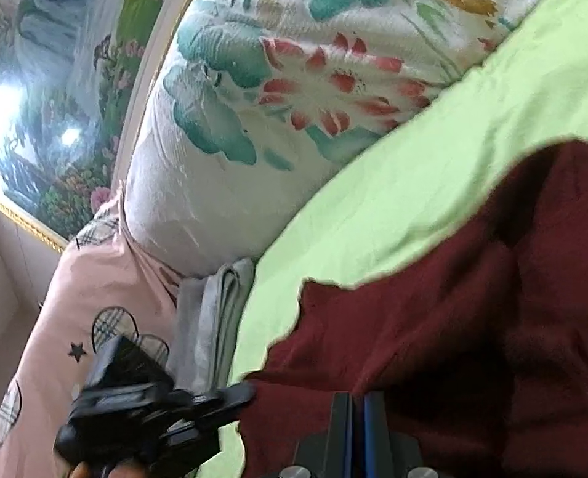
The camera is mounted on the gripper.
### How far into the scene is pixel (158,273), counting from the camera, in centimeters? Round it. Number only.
92

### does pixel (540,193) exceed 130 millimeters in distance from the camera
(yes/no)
yes

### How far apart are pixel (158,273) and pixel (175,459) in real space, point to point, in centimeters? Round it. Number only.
73

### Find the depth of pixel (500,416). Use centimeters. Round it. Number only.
13

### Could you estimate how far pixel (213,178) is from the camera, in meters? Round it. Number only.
0.67

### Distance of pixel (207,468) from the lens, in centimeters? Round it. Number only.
52

